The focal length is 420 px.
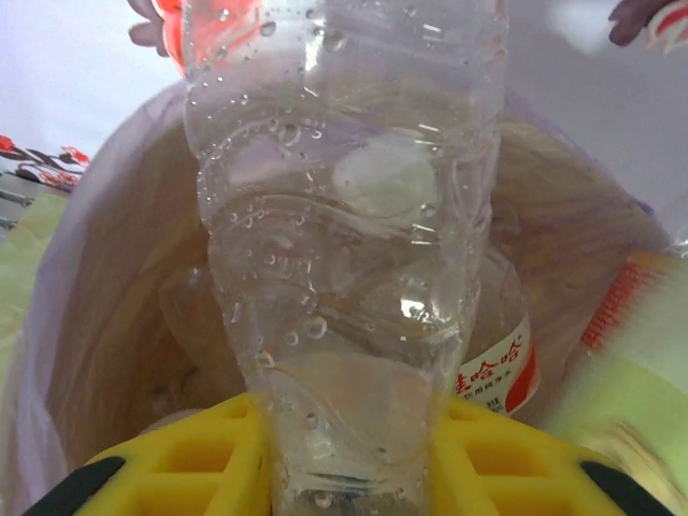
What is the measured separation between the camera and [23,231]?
390 mm

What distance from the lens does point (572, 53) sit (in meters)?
0.272

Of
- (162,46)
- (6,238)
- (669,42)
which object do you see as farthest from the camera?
(6,238)

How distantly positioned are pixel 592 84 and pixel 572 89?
0.041 feet

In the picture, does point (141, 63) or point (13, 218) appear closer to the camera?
point (141, 63)

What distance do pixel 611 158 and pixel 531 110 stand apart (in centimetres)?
8.5

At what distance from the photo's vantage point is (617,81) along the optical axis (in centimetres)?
28.3

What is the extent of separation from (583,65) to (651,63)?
42mm

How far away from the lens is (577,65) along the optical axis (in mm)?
278

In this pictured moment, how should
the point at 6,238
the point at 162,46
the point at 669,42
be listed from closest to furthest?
the point at 669,42 → the point at 162,46 → the point at 6,238

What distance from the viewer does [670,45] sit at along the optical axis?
26.2 centimetres

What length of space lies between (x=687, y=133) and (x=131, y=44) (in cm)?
41.1

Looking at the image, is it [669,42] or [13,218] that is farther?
[13,218]

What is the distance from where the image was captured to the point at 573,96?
29.5 cm

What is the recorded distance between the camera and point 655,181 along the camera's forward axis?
346 millimetres

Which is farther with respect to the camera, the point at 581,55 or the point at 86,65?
the point at 86,65

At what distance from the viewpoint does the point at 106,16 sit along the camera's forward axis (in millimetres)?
286

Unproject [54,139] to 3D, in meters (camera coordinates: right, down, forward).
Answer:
(-0.268, -0.110, 0.387)

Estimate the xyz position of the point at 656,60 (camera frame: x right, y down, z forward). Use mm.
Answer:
(201, -127, 270)

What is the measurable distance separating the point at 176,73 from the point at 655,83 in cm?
33.8

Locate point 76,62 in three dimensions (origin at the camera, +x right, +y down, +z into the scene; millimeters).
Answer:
(-204, -149, 319)

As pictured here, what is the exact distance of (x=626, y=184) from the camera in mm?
353

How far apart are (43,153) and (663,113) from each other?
528mm
